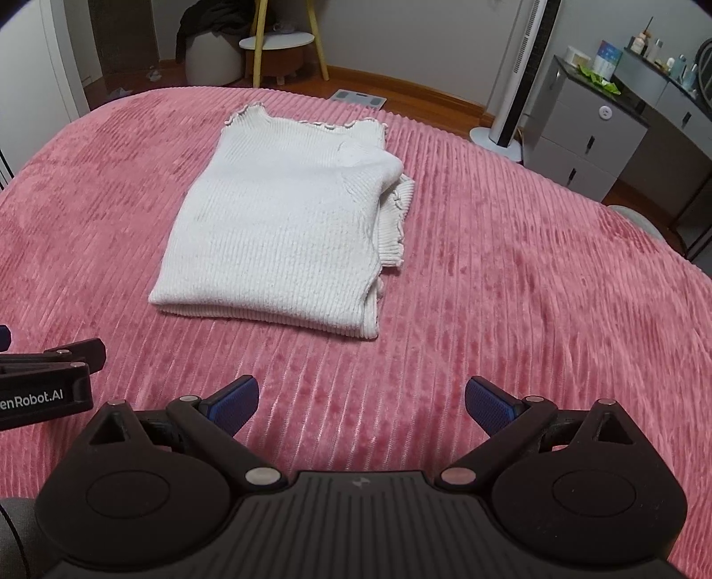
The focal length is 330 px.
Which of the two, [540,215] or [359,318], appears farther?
[540,215]

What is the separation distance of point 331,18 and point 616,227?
1777 mm

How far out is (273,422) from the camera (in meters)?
0.23

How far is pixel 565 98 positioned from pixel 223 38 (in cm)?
163.9

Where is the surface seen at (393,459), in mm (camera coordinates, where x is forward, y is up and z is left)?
(219, -112, -23)

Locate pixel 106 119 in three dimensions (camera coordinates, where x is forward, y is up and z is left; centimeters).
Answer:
(41.5, 34.6, 48.0)

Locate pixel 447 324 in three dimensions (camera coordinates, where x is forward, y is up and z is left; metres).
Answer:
(0.279, -0.018, -0.075)

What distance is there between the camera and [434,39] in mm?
1273

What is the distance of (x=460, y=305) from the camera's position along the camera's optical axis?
289mm

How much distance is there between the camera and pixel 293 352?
258 millimetres

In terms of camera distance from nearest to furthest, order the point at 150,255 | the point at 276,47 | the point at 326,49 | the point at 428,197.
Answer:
the point at 150,255
the point at 428,197
the point at 276,47
the point at 326,49

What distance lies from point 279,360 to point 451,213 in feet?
0.78

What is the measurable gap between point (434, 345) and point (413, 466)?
0.10m

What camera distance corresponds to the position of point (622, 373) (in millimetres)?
262

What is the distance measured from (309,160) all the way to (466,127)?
1466mm

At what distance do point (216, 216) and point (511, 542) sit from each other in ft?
0.95

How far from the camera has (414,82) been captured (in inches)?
59.70

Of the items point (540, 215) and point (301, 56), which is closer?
point (540, 215)

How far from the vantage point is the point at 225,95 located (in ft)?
1.51

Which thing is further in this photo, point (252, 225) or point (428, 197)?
point (428, 197)

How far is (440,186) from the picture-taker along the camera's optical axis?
0.37 meters

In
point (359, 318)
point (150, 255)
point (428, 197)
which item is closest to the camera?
point (359, 318)

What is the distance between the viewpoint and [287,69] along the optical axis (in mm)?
1469
